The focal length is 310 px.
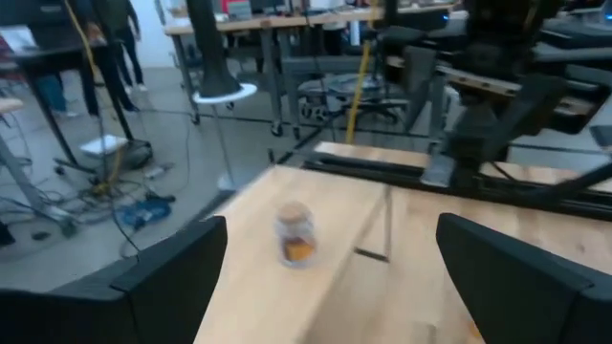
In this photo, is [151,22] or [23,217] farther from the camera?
[151,22]

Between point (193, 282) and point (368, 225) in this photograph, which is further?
point (368, 225)

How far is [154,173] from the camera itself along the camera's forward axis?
2.449m

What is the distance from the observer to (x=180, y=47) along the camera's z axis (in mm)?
3182

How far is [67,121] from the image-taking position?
3494 mm

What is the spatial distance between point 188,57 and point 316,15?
173.8cm

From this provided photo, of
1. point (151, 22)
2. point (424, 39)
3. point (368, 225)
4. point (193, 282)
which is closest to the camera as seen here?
point (193, 282)

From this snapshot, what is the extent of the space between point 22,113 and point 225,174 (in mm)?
3151

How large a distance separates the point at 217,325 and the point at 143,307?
23.8 centimetres

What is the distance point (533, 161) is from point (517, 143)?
293mm

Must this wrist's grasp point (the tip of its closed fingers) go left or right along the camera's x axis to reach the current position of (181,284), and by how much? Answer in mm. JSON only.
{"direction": "left", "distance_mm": 41}

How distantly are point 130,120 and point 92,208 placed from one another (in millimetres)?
1822

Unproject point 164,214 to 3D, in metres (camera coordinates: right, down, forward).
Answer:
(-0.907, 0.250, 1.951)

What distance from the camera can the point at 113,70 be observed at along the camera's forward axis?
97.77 inches

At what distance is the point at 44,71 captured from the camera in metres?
2.251

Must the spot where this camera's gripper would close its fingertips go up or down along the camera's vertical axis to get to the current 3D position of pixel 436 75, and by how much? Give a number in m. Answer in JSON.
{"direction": "up", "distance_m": 0.114}

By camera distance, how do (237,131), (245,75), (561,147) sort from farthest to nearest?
(245,75) → (237,131) → (561,147)

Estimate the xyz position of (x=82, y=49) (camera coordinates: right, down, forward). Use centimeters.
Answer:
(-170.4, -95.0, 231.1)

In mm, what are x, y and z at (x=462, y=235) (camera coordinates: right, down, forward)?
(46, 18, 92)

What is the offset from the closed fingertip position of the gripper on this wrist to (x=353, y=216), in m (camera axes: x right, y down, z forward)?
(0.045, 0.032, 0.275)

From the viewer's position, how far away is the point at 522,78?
23.9 cm

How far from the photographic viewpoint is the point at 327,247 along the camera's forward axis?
0.341 metres

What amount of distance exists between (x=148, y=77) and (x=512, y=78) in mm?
5213

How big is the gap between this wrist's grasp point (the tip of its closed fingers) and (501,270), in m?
0.051

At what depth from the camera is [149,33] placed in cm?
415.3

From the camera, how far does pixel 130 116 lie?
373.5 cm

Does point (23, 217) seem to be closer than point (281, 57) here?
Yes
